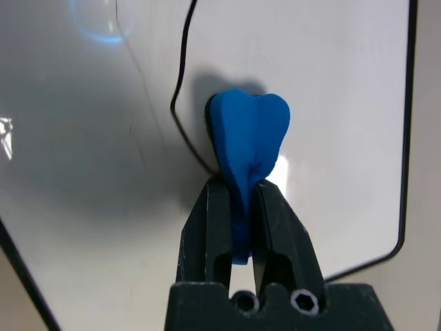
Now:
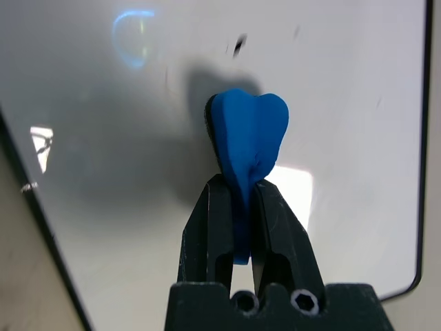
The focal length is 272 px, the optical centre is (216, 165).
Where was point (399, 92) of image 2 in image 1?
[370, 52]
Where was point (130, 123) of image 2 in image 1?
[71, 83]
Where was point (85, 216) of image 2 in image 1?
[26, 189]
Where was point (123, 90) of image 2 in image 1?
[60, 45]
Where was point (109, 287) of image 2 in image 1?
[61, 266]
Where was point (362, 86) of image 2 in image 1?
[330, 45]
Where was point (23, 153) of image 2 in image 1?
out of view
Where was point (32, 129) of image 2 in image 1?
out of view
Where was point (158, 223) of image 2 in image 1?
[110, 196]
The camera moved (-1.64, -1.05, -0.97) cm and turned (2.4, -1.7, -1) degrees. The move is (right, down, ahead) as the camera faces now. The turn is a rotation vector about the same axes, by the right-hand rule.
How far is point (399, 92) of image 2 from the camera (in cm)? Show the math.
In image 1: (370, 52)
Lens distortion: small
Without the rotation = (370, 52) rotated by (-2.4, 1.7, 1) degrees = (380, 66)
Disparity in y = 66 − 92 = -26 px
Pixels from centre = 66 − 165 = -99 px
Depth = (focal length × move down − pixels from centre × move ahead) / disparity = (272 × (-1.05) − (-99) × (-0.97)) / (-26) = (-285.6 − 96.03) / (-26) = -381.63 / (-26) = 14.7 cm
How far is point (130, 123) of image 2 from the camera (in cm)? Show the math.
In image 1: (71, 83)
Lens distortion: small
Without the rotation = (71, 83) rotated by (-2.4, 1.7, 1) degrees = (84, 94)
Disparity in x = 84 − 130 = -46 px
Pixels from centre = 84 − 216 = -132 px
Depth = (focal length × move right − pixels from centre × move ahead) / disparity = (272 × (-1.64) − (-132) × (-0.97)) / (-46) = (-446.08 − 128.04) / (-46) = -574.12 / (-46) = 12.5 cm
